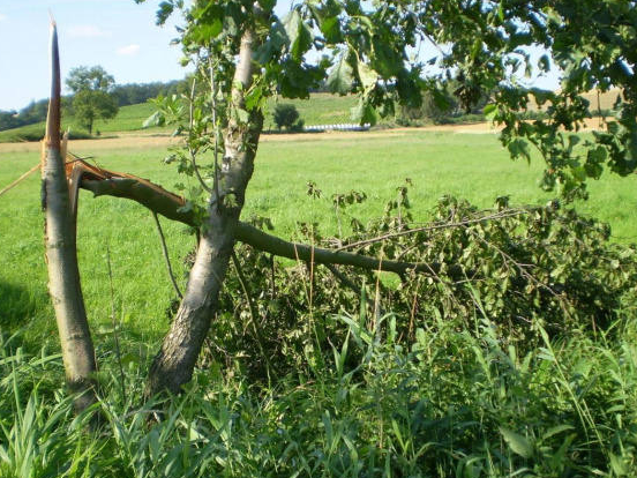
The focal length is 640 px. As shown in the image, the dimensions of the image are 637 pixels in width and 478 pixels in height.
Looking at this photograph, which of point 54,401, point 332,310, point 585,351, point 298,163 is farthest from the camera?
point 298,163

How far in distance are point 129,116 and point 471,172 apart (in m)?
37.1

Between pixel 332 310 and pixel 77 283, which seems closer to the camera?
pixel 77 283

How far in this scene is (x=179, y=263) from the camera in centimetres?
924

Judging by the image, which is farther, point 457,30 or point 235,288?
point 235,288

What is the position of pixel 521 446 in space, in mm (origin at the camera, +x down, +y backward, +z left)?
(830, -2554, -811)

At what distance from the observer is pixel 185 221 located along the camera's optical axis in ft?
12.7

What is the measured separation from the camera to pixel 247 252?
207 inches

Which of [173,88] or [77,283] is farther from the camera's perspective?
[173,88]

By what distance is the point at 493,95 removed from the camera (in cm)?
369

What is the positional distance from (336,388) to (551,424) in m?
1.05

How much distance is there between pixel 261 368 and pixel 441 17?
9.48 ft

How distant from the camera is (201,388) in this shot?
11.4ft

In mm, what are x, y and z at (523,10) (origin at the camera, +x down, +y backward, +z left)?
(-1308, -3684, -1175)

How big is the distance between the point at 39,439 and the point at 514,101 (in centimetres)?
286

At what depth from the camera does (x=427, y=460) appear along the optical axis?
2899 mm

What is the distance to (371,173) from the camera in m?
22.4

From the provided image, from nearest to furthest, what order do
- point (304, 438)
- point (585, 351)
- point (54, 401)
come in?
point (304, 438)
point (54, 401)
point (585, 351)

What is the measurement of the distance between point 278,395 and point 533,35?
8.28ft

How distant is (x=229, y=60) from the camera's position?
4253 millimetres

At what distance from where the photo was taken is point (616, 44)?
3.06 metres

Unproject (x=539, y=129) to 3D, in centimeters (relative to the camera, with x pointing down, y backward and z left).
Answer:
(-62, -362, -125)

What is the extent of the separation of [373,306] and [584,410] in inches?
84.8
